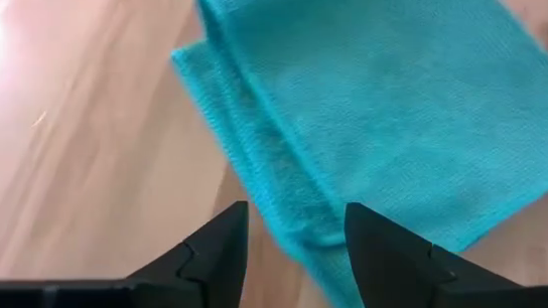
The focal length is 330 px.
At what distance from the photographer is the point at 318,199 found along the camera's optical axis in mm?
138

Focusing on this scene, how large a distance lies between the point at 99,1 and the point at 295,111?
11.9cm

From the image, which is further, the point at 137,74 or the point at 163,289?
the point at 137,74

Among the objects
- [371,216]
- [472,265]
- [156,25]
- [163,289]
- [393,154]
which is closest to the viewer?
[163,289]

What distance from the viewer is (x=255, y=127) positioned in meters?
0.148

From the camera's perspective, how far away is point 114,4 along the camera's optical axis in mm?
169

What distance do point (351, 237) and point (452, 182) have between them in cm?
7.2

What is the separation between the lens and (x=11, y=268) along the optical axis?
0.125m

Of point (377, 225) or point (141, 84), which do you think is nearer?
point (377, 225)

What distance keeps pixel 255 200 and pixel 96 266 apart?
6.8 cm

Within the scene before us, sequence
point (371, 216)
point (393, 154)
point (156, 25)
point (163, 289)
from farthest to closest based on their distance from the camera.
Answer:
point (156, 25)
point (393, 154)
point (371, 216)
point (163, 289)

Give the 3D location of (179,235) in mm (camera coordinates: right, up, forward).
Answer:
(-39, -33, 133)

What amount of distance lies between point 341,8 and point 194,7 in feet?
0.247

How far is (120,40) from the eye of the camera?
16.2 centimetres

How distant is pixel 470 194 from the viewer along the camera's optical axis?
139 mm

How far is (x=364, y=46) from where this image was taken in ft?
0.524

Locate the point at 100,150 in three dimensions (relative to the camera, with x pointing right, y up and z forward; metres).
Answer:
(-0.077, 0.002, 0.143)

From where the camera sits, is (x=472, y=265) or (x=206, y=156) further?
(x=206, y=156)

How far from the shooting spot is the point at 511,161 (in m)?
0.144

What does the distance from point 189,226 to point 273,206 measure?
0.036 meters

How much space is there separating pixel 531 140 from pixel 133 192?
0.179 meters

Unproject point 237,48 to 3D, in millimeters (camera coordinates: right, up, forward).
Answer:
(-17, 49, 154)

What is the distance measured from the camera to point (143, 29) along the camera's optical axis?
16.5cm
